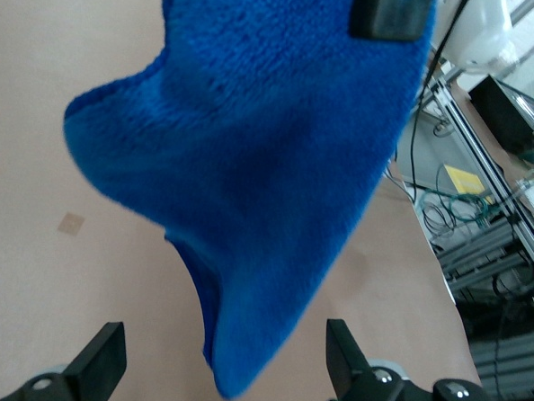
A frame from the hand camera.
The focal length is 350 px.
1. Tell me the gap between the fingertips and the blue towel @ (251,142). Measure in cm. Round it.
9 cm
